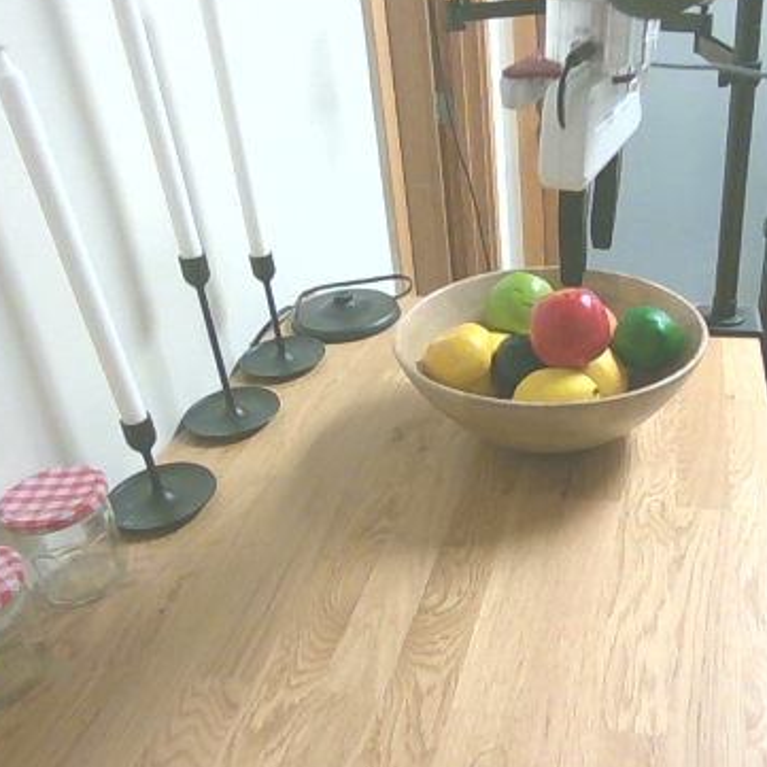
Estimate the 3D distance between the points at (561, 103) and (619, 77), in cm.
8.4
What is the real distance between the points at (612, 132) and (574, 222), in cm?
7.8
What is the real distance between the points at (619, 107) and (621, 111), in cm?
1.0
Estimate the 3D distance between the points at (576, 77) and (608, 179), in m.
0.159
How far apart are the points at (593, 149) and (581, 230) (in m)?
0.072
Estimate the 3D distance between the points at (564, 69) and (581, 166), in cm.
6.9
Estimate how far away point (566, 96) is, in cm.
59.1
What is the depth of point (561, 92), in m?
0.585
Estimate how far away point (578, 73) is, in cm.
60.8
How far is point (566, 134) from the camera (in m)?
0.604
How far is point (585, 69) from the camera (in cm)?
62.1
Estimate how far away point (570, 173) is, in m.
0.614
